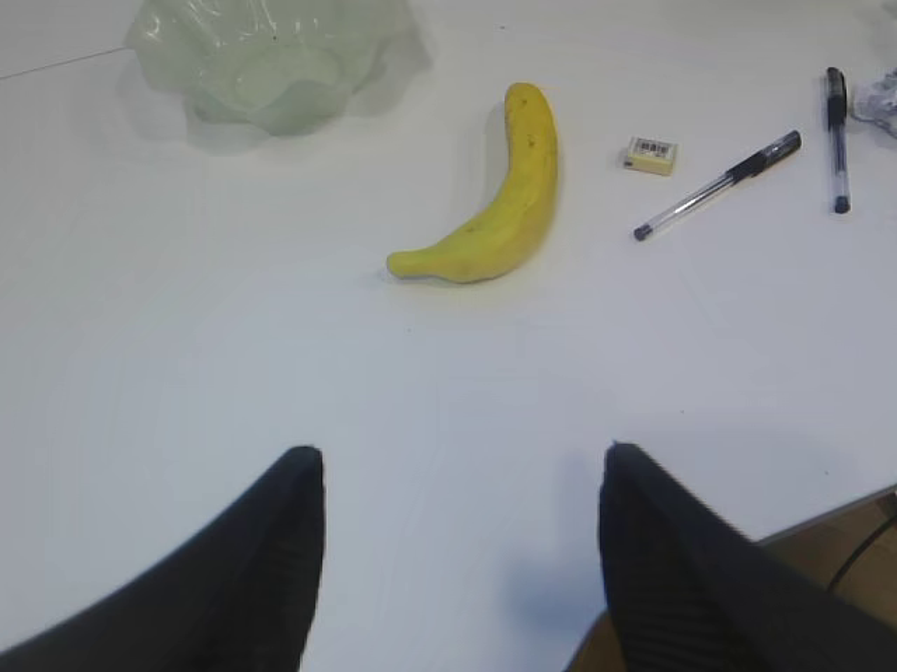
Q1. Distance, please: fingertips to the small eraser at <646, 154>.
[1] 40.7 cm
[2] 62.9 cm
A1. 1

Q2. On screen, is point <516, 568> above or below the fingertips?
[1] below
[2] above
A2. 1

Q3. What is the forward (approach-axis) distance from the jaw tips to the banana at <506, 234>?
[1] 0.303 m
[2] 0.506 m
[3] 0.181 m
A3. 1

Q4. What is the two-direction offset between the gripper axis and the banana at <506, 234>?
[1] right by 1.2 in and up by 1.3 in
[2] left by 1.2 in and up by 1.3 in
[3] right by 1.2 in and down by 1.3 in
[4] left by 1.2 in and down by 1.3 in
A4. 3

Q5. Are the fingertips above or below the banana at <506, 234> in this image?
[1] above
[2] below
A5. 2

